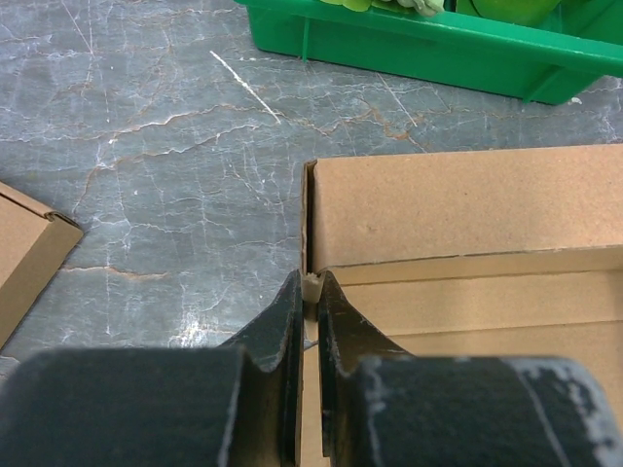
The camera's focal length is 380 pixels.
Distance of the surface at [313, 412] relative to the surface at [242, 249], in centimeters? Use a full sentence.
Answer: A string stretched from the surface at [242, 249] to the surface at [313, 412] would measure 9.7 cm.
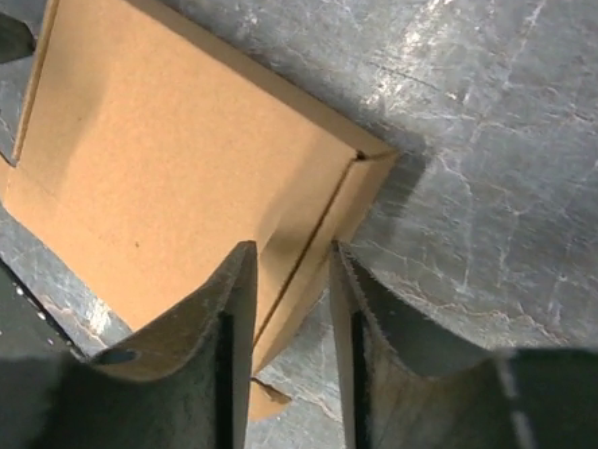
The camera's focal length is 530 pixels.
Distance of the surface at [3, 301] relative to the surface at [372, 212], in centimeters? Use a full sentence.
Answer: A string stretched from the surface at [372, 212] to the surface at [3, 301] would measure 21.9 cm.
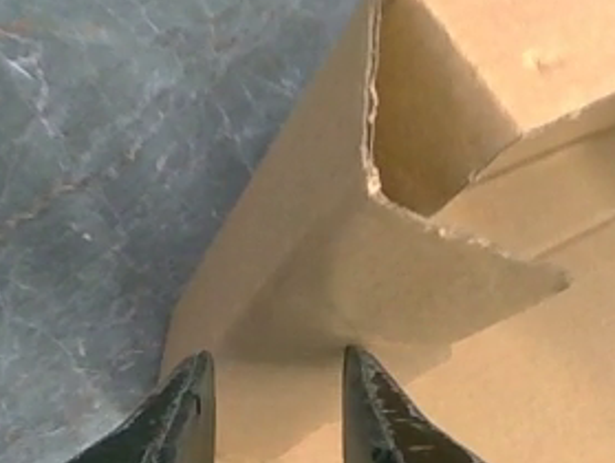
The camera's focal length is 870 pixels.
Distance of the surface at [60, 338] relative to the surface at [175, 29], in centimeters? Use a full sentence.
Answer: A string stretched from the surface at [175, 29] to the surface at [60, 338] would measure 9.3 cm.
